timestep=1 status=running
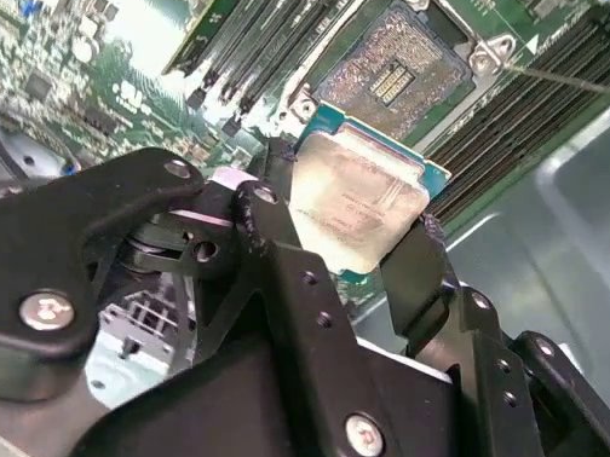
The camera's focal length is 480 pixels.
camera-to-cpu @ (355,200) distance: 5.7 inches
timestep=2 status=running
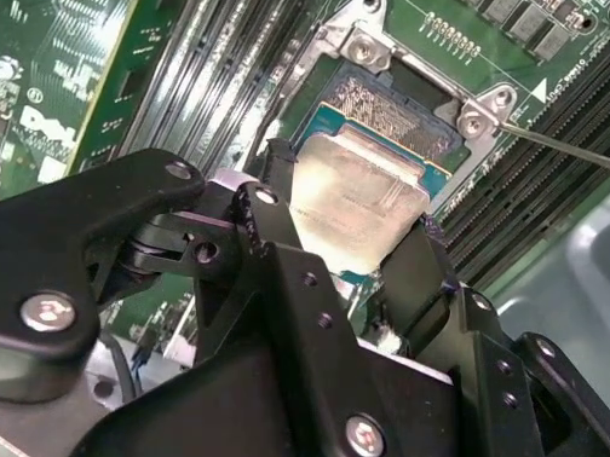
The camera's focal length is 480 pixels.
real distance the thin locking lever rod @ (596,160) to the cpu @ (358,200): 2.6 inches
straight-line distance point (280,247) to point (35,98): 5.1 inches
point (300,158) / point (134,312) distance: 5.3 inches
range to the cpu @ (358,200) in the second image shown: 5.6 inches
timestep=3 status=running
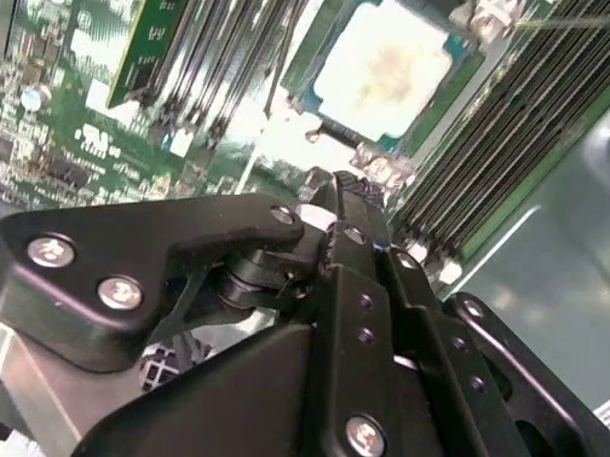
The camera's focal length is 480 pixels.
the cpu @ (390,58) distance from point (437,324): 4.7 inches
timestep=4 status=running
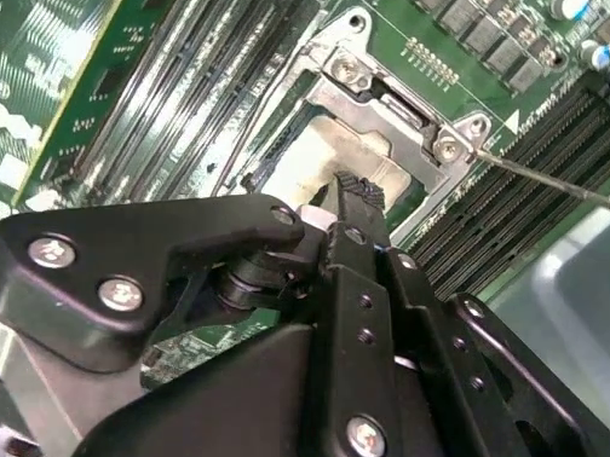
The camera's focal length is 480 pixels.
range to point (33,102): 6.5 inches
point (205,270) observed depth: 4.1 inches
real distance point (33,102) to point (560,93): 7.1 inches
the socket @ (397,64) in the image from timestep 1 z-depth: 8.7 inches
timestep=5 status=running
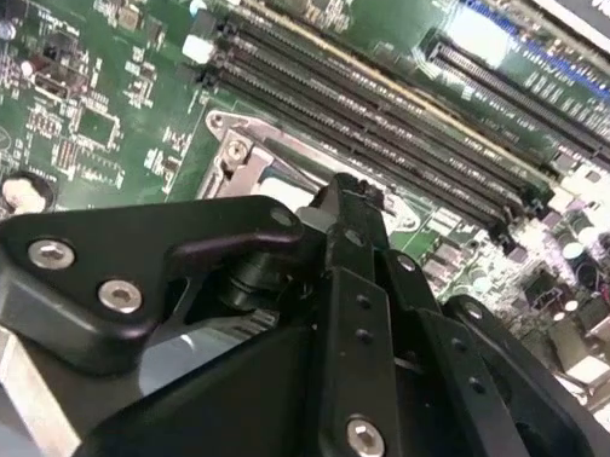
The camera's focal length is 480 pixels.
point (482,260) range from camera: 8.7 inches
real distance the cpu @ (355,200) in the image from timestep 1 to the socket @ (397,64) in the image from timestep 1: 4.1 inches
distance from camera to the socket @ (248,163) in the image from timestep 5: 7.9 inches
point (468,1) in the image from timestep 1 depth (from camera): 8.2 inches
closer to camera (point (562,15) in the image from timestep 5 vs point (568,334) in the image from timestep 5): point (562,15) in the image from timestep 5
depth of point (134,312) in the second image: 9.0 inches
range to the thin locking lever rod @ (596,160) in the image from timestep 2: 4.9 inches
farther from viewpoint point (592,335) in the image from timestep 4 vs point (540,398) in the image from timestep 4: point (592,335) in the image from timestep 4
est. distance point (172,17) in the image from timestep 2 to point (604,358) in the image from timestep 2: 7.0 inches
